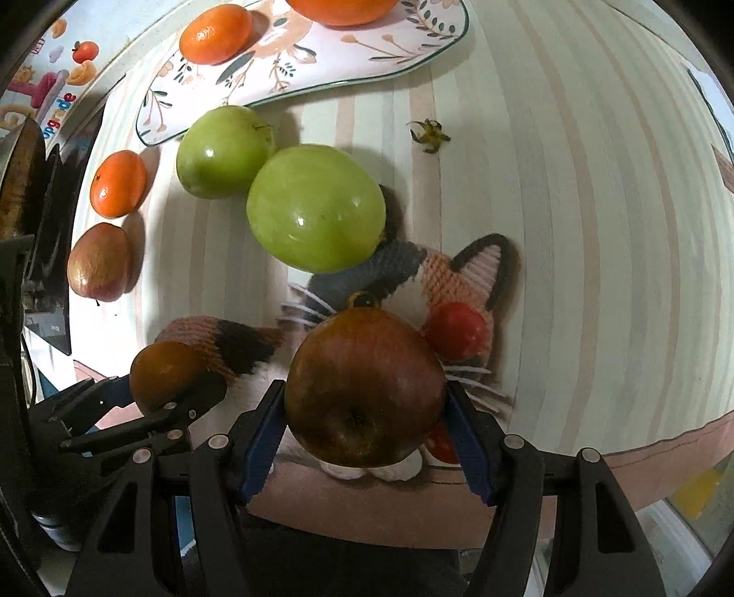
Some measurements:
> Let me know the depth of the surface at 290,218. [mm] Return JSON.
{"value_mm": 100}
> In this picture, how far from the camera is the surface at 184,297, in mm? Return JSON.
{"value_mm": 169}
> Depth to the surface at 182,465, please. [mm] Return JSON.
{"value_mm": 62}
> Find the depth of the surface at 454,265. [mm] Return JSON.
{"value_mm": 132}
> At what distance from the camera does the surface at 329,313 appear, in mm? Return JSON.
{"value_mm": 146}
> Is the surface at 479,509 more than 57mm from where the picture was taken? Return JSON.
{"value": true}
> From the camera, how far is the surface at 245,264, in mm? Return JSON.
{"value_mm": 156}
